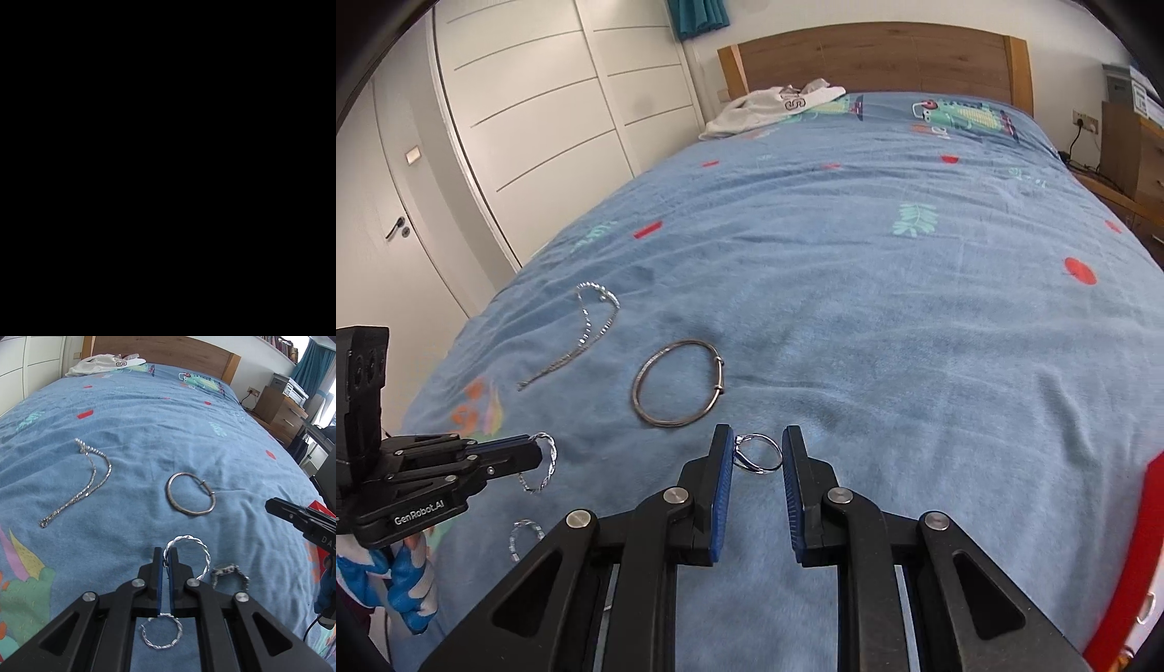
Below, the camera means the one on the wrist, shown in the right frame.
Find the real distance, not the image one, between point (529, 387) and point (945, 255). 40.6 cm.
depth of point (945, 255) 24.0 cm.
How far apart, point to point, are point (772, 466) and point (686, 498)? 8.1 cm.
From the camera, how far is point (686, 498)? 7.6 cm.
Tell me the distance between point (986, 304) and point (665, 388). 24.0 cm.
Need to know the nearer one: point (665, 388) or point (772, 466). Point (772, 466).
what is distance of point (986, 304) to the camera 19.0 cm.
